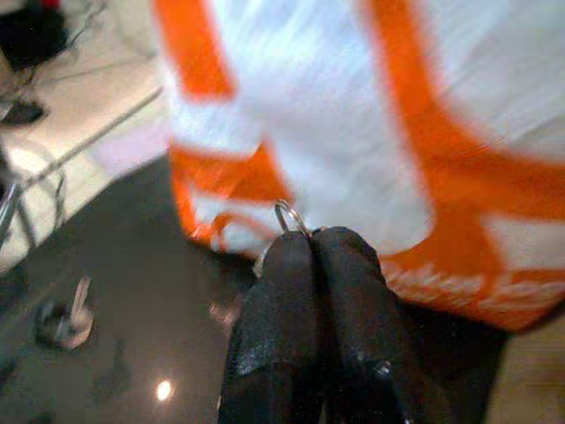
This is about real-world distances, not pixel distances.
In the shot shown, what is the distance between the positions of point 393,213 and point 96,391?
0.208 m

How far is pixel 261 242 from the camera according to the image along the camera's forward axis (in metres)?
0.238

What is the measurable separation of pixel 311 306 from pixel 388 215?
12.5cm

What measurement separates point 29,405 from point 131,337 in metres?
0.065

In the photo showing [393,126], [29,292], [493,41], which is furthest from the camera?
[29,292]

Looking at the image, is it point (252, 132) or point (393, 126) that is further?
point (252, 132)

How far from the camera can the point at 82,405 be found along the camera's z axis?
0.213 m

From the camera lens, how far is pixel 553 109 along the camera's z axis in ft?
0.392

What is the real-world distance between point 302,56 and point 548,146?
0.099 m

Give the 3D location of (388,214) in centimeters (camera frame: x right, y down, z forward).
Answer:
(5.4, 0.3, 17.8)

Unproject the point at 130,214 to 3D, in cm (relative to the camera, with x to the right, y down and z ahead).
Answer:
(-13.4, 0.6, 31.2)

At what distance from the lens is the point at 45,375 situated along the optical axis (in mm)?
224

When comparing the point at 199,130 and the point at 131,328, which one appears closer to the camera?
the point at 199,130

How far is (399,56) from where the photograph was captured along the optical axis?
12.8 centimetres

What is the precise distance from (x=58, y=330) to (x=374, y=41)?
0.258 m

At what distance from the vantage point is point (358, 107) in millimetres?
146

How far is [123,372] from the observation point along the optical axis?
22.5cm

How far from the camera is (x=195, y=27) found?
162 millimetres

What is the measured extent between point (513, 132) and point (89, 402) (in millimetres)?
264

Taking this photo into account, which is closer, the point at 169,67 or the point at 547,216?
the point at 547,216

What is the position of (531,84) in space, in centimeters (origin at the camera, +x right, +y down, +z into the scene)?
(8.3, -4.1, 11.7)

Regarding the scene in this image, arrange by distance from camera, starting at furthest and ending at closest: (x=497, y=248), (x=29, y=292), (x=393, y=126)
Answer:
(x=29, y=292) > (x=497, y=248) > (x=393, y=126)

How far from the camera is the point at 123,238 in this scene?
29.5 centimetres
